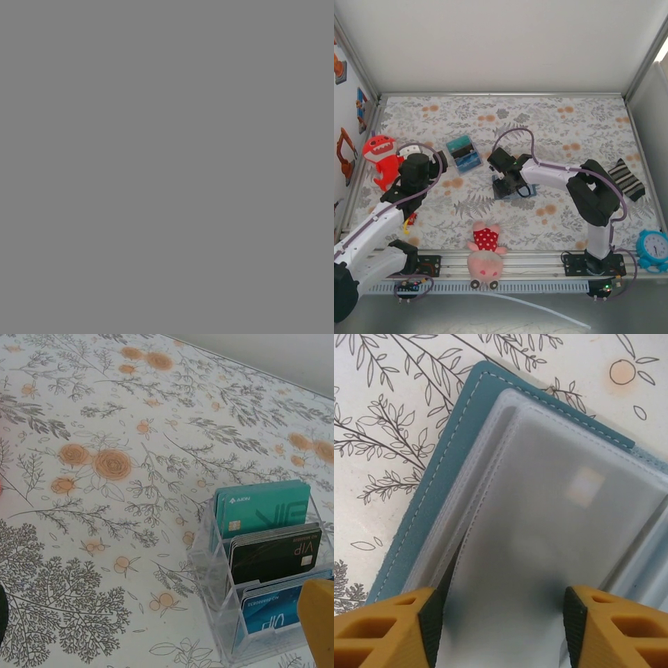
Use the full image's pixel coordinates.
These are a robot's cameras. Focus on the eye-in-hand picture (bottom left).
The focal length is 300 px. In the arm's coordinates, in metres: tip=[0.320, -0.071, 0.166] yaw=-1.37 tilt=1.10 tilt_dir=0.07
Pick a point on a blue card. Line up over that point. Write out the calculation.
Blue card: pixel (276, 610)
Where the gripper would land: (99, 658)
Error right in the image ≈ 0.126 m
Error up in the image ≈ 0.029 m
Image right, in the arm's axes = (cos(yaw), sin(yaw)) = (cos(-1.37), sin(-1.37)) = (0.199, -0.980)
Image up, in the arm's axes = (-sin(yaw), cos(yaw)) = (0.980, 0.199)
Move = error right × image right + error up × image up = 0.126 × (0.199, -0.980) + 0.029 × (0.980, 0.199) = (0.053, -0.118) m
Target = tip + move = (0.320, -0.071) + (0.053, -0.118) = (0.373, -0.189) m
Distance to move = √(0.053² + (-0.118)²) = 0.129 m
Lined up already (within 0.02 m)? 0.129 ≥ 0.02, so no
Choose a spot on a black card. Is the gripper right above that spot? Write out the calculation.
Black card: pixel (276, 557)
Where the gripper would land: (99, 658)
Error right in the image ≈ 0.128 m
Error up in the image ≈ 0.067 m
Image right, in the arm's axes = (cos(yaw), sin(yaw)) = (cos(-1.37), sin(-1.37)) = (0.199, -0.980)
Image up, in the arm's axes = (-sin(yaw), cos(yaw)) = (0.980, 0.199)
Move = error right × image right + error up × image up = 0.128 × (0.199, -0.980) + 0.067 × (0.980, 0.199) = (0.091, -0.112) m
Target = tip + move = (0.320, -0.071) + (0.091, -0.112) = (0.411, -0.183) m
Distance to move = √(0.091² + (-0.112)²) = 0.144 m
Lined up (within 0.02 m)? 0.144 ≥ 0.02, so no
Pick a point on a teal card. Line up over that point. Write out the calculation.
Teal card: pixel (264, 506)
Where the gripper would land: (99, 658)
Error right in the image ≈ 0.119 m
Error up in the image ≈ 0.104 m
Image right, in the arm's axes = (cos(yaw), sin(yaw)) = (cos(-1.37), sin(-1.37)) = (0.199, -0.980)
Image up, in the arm's axes = (-sin(yaw), cos(yaw)) = (0.980, 0.199)
Move = error right × image right + error up × image up = 0.119 × (0.199, -0.980) + 0.104 × (0.980, 0.199) = (0.126, -0.096) m
Target = tip + move = (0.320, -0.071) + (0.126, -0.096) = (0.446, -0.167) m
Distance to move = √(0.126² + (-0.096)²) = 0.158 m
Lined up already (within 0.02 m)? 0.158 ≥ 0.02, so no
